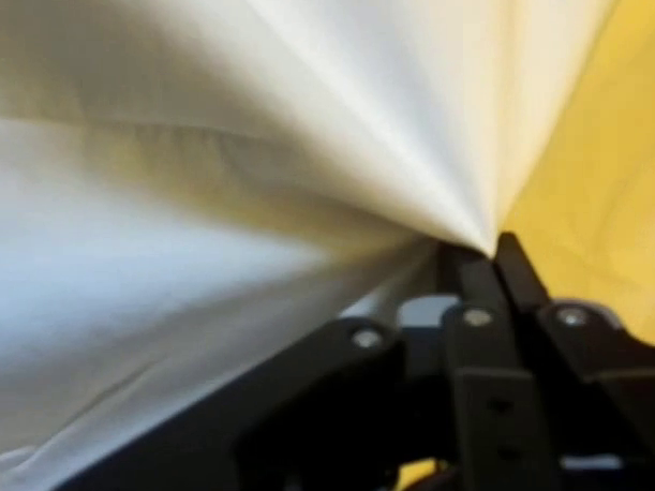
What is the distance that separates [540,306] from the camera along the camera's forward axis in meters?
0.13

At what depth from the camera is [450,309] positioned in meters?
0.13

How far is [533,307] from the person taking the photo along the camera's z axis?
135 millimetres

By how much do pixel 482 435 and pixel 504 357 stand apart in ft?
0.08

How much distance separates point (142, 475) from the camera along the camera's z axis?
0.09 m

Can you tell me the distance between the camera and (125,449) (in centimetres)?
9.8

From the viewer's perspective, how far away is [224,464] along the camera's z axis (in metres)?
0.10

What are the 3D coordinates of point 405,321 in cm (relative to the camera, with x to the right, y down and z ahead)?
(1.4, 1.3, 13.7)

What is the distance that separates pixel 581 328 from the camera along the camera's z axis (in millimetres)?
125

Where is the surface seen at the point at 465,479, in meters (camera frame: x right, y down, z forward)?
(0.015, 0.025, 0.086)

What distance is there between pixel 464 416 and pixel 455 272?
0.179 ft

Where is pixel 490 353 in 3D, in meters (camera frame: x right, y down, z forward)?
(0.024, 0.016, 0.117)

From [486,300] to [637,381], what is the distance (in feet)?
0.11

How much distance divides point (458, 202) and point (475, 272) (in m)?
0.01

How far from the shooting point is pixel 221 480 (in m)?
0.09

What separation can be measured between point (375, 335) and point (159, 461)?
4.0 centimetres

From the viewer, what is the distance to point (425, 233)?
0.15 m
